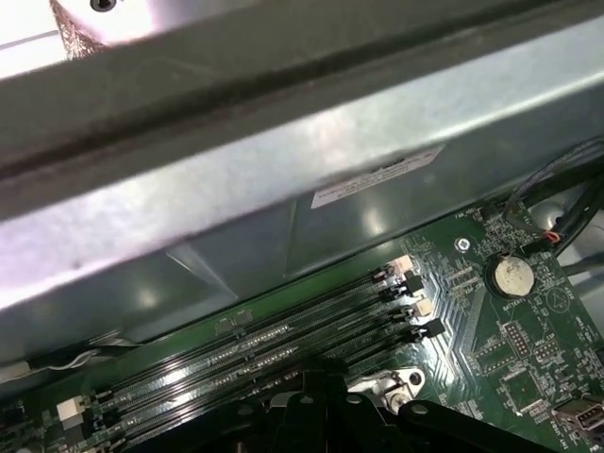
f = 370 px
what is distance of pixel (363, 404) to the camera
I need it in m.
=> I'd estimate 0.110 meters.
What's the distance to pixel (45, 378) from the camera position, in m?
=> Estimated at 0.158 meters.
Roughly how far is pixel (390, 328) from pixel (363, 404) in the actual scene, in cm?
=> Approximately 7.1 centimeters.
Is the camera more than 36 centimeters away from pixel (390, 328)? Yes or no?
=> No
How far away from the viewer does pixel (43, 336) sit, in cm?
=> About 11.5 centimeters.
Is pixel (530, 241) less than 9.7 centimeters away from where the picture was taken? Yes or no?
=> No
